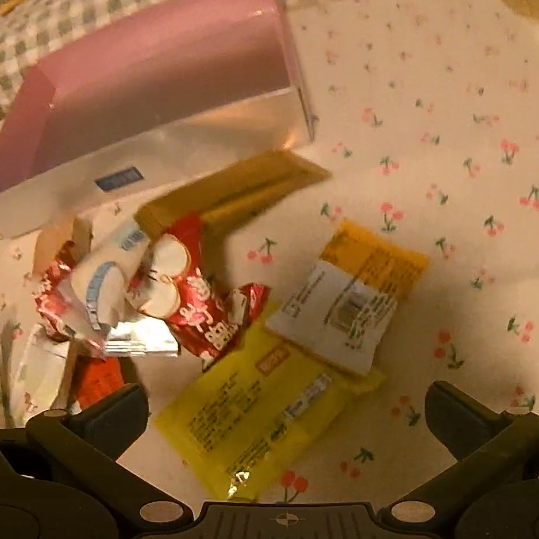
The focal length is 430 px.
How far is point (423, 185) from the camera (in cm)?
22.7
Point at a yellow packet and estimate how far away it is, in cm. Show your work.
Position in the image: (266, 401)
Edge pixels: (225, 356), (307, 446)
Size in pixels = √((307 − 225)² + (446 − 356)²) = 122 px
Actual size ≈ 5.3 cm
Distance from the camera = focal length × actual size / size in pixels = 430 × 5.3 / 122 = 18.7 cm
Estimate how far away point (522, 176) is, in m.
0.215
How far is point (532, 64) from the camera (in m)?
0.253
